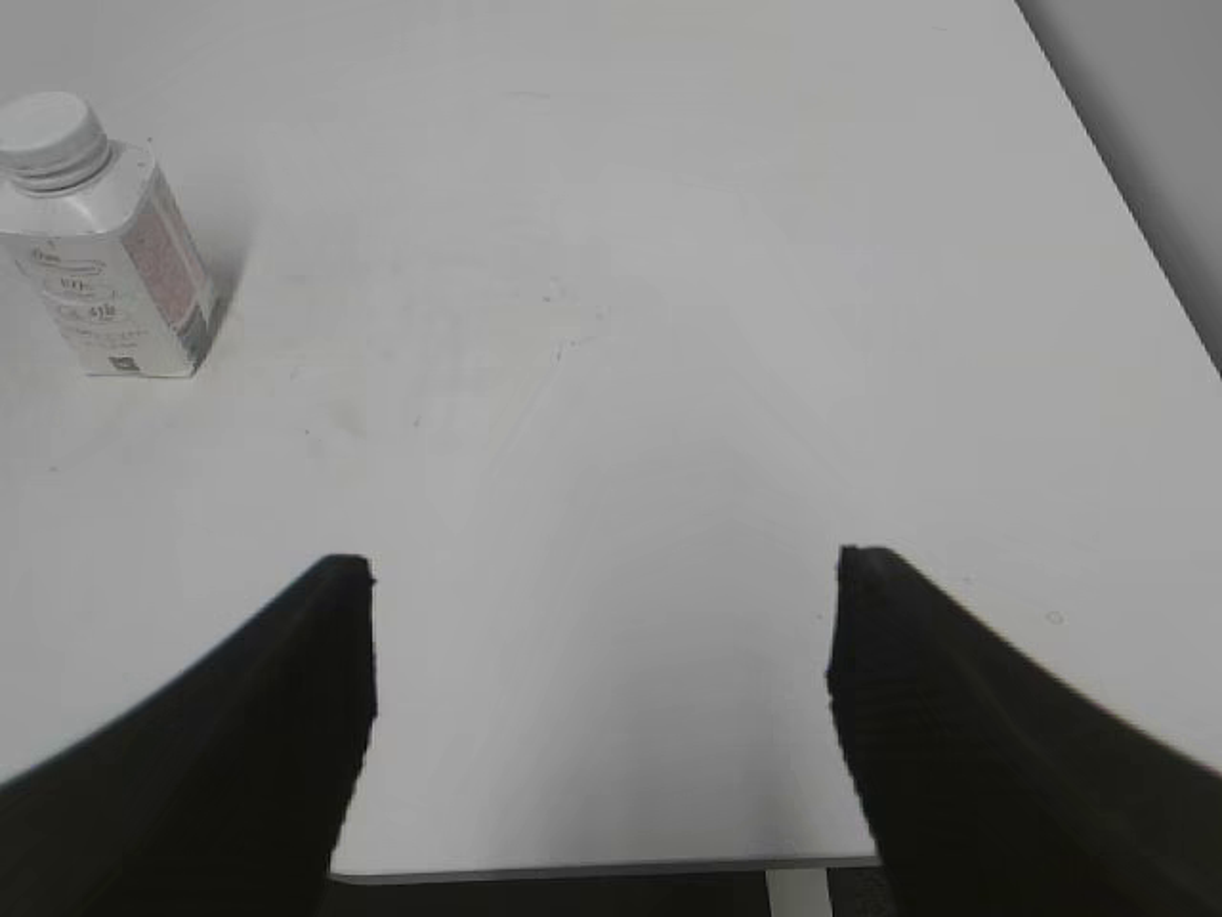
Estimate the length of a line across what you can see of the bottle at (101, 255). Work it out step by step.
Actual size ≈ 12.9 cm
Edges: (28, 99), (158, 378)
Apparent size = √((158 − 28)² + (378 − 99)²) = 308 px
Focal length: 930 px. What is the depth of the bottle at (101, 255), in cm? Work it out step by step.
Distance from the camera = focal length × actual size / apparent size = 930 × 12.9 / 308 = 39.0 cm
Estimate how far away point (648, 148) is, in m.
0.548
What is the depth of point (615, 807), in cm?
32.8
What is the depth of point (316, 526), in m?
0.396
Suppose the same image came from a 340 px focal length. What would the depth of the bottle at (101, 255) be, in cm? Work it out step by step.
Distance from the camera = focal length × actual size / apparent size = 340 × 12.9 / 308 = 14.2 cm
